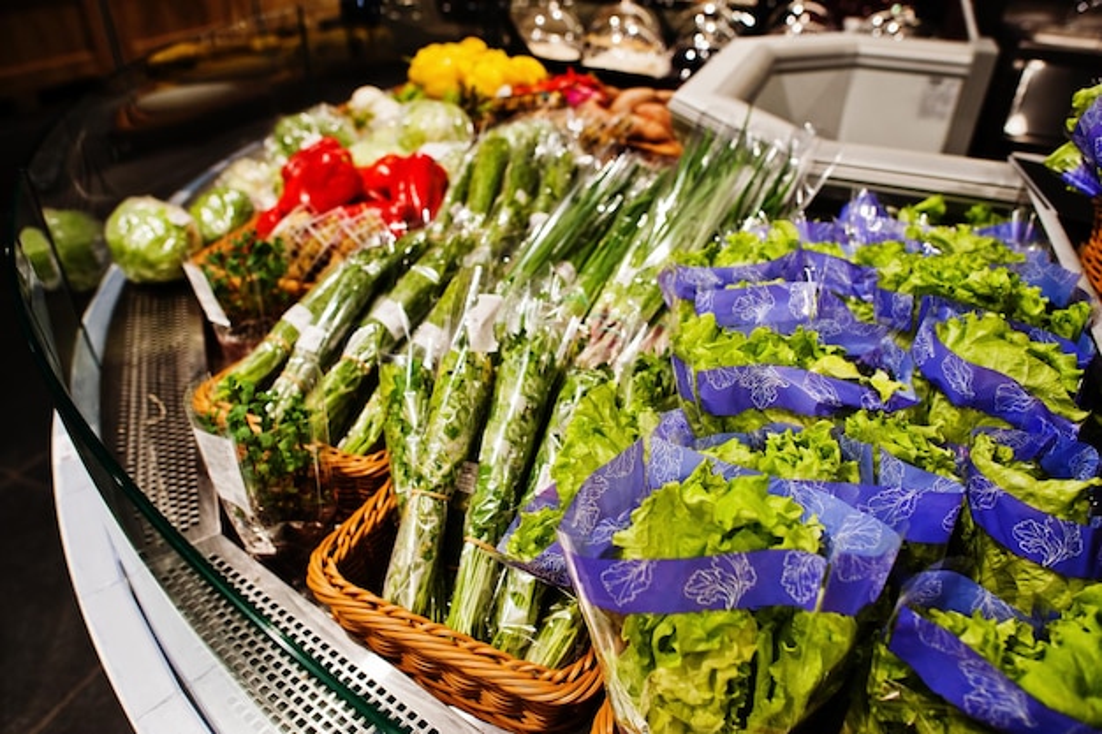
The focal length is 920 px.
depth at the green vegetable at 439,476	92.9 centimeters
the green vegetable at 439,476–the green cabbage at 152,238 distance	68.9 centimeters
the green cabbage at 152,238 range from camera	134.1 centimeters
nearer to lens (the woven basket rim at 437,632 / the point at 750,555)	the point at 750,555
camera-to-point at 161,226 distance	135.1 centimeters
